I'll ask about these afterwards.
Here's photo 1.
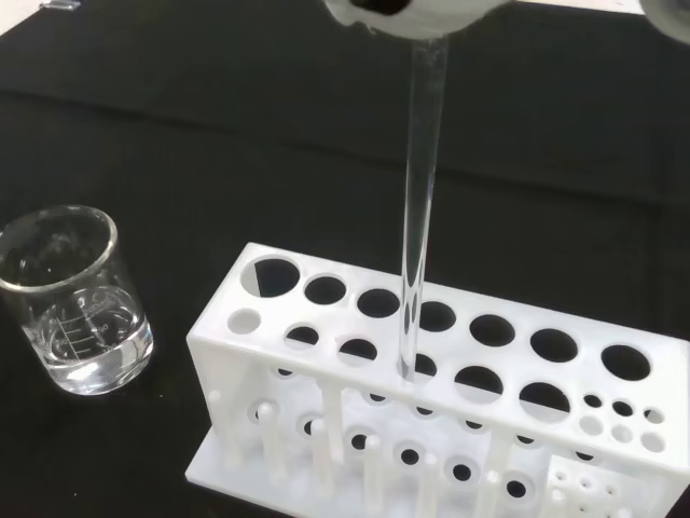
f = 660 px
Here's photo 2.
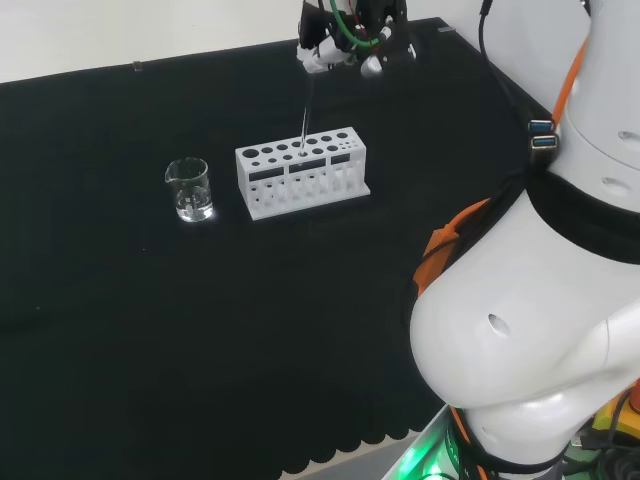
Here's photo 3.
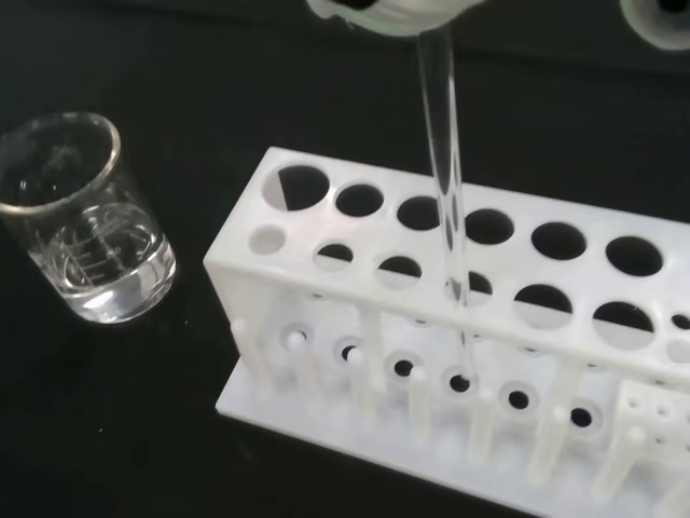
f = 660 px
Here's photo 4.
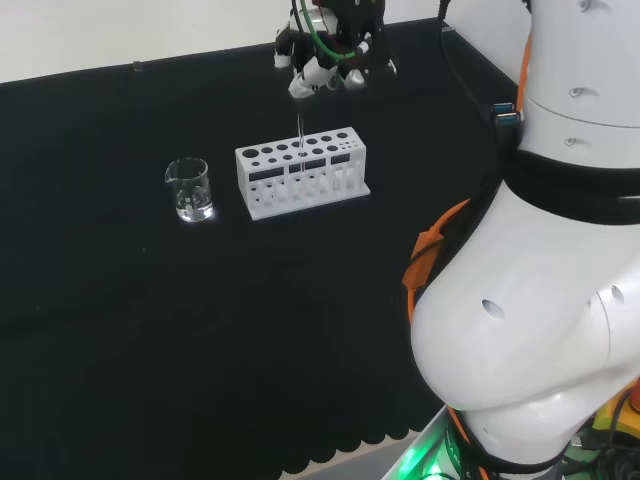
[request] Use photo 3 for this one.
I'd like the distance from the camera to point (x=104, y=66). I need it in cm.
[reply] 52.1 cm
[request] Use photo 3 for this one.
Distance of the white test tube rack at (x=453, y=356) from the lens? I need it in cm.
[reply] 33.4 cm
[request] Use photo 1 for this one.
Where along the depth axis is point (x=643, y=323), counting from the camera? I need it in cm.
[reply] 42.9 cm
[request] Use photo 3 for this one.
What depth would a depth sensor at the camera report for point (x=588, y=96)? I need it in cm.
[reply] 44.7 cm
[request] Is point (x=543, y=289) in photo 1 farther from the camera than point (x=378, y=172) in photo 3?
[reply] Yes
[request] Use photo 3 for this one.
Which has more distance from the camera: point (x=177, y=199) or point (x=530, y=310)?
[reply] Point (x=177, y=199)
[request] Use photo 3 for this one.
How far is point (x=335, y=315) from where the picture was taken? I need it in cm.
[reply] 35.6 cm
